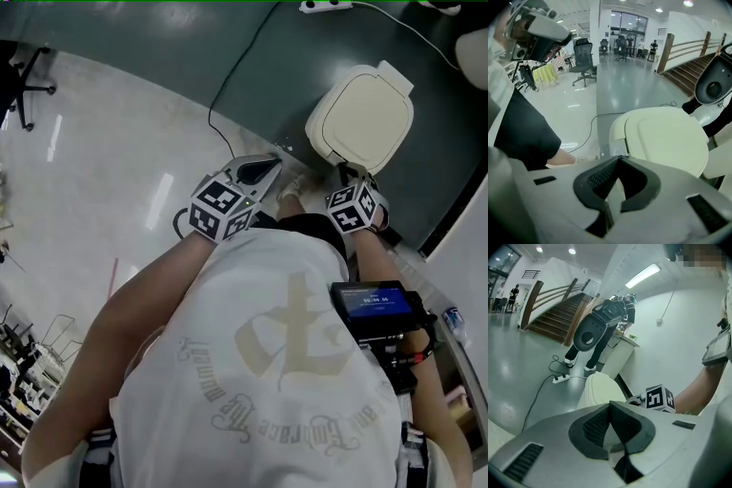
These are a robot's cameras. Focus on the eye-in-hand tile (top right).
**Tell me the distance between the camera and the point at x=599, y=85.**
~3.8 feet.

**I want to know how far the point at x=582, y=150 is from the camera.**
~3.5 feet.

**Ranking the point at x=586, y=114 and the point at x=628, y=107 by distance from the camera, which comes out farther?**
The point at x=586, y=114.

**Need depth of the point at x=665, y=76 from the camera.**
~5.3 feet.

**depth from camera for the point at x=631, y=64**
~7.5 feet.

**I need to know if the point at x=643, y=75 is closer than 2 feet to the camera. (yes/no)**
No.

